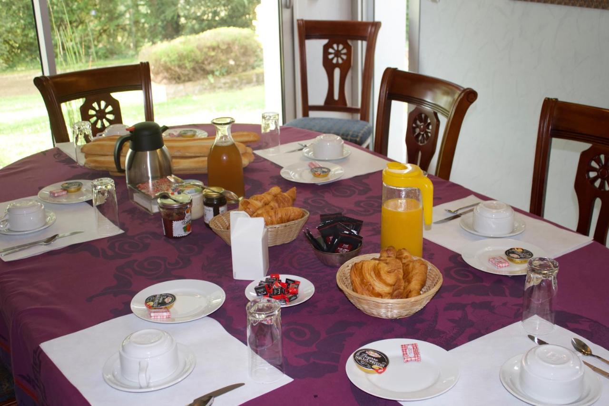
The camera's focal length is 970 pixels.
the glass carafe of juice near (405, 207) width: 0.11m
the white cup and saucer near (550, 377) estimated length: 0.17m
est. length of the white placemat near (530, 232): 0.39m
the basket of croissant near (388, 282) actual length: 0.21m
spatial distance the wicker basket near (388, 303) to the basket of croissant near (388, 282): 0.04m
